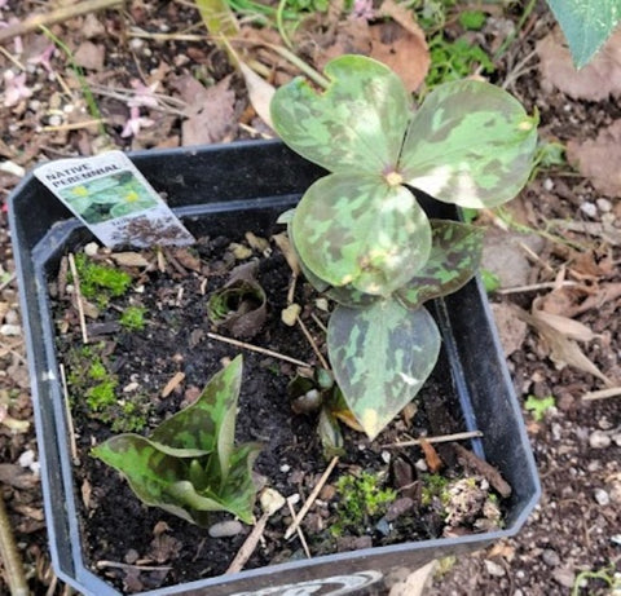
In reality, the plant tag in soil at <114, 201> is twenty-three millimetres wide.
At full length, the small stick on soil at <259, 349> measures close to thirty-three millimetres.
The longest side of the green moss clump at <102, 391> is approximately thirty-one millimetres.
